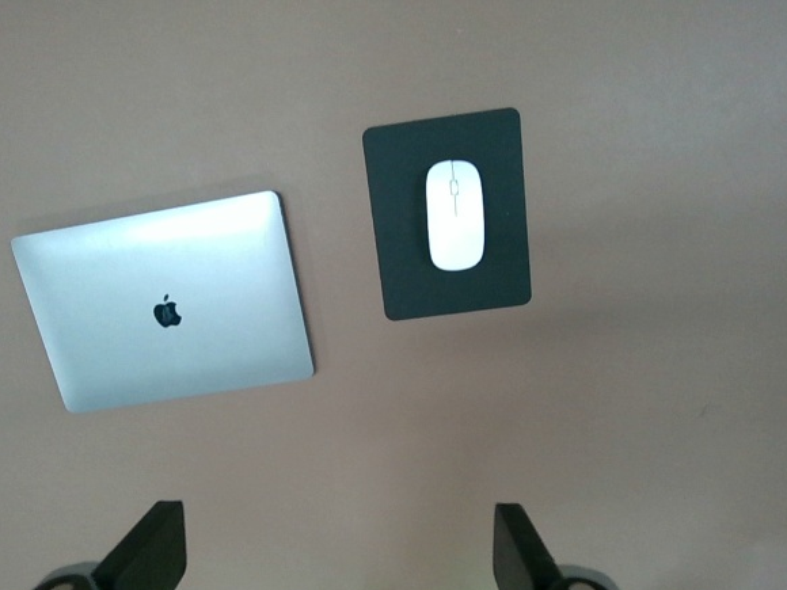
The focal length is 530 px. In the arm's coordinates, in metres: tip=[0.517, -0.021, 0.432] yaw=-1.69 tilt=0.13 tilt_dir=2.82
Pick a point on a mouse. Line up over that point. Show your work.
Mouse: pixel (453, 183)
Going straight down, the gripper lands at: (372, 302)
Error right in the picture ≈ 0.087 m
Error up in the picture ≈ 0.126 m
Picture right, in the arm's axes = (cos(yaw), sin(yaw)) = (cos(-1.69), sin(-1.69)) = (-0.119, -0.993)
Picture up, in the arm's axes = (-sin(yaw), cos(yaw)) = (0.993, -0.119)
Move = error right × picture right + error up × picture up = 0.087 × (-0.119, -0.993) + 0.126 × (0.993, -0.119) = (0.115, -0.101) m
Goal = tip + move = (0.517, -0.021) + (0.115, -0.101) = (0.632, -0.122) m
Length of the move = √(0.115² + (-0.101)²) = 0.153 m
Lined up before the move (within 0.02 m)? 0.153 ≥ 0.02, so no
